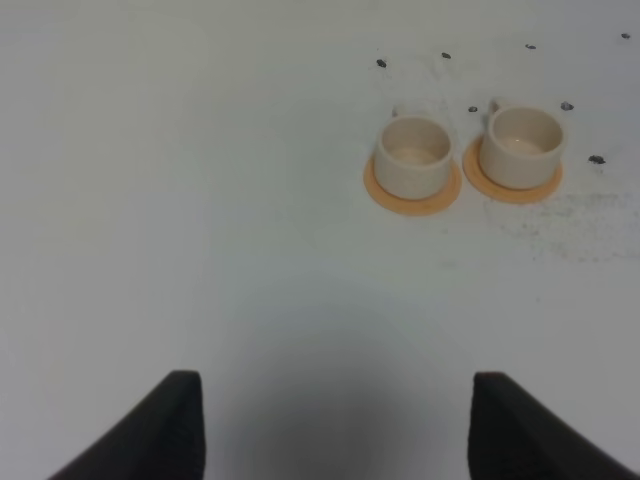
Which is nearer in depth, the spot at pixel x=173, y=215 or the spot at pixel x=150, y=79?
The spot at pixel x=173, y=215
Estimate the camera's range to the spot at pixel x=369, y=291. Measure in millimeters. Spell it out.
Four hundred one millimetres
Are the camera and the spot at pixel x=155, y=230 separated by more than 1000 millimetres? Answer yes or no.
No
Any idea how far the spot at pixel x=173, y=215 is from the spot at pixel x=64, y=281 (millimeters)? Spell it out.
Eighty-five millimetres
I want to know how far the spot at pixel x=548, y=373 is from the camera. Measure in millimeters. Spell it out.
Three hundred sixty-six millimetres
What distance separates the spot at pixel x=64, y=281 from the camera (millimeters)? Spell it out.
Four hundred four millimetres
How far is the spot at pixel x=375, y=189 from me, looking through this camera (millimeters)? Spell it out.
Four hundred forty-nine millimetres
